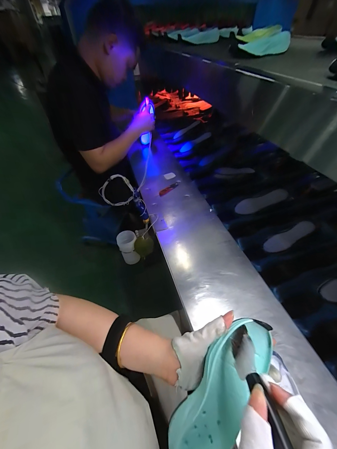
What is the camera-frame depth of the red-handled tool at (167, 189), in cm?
80.7
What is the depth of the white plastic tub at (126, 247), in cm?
73.6
